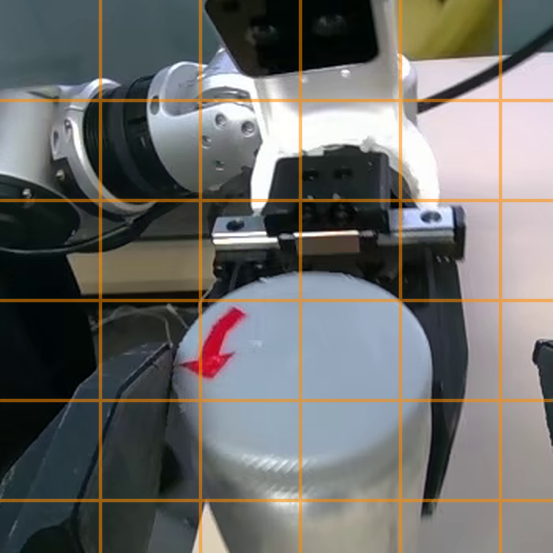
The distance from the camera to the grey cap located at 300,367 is 12 cm.
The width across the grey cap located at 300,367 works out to 5 cm.
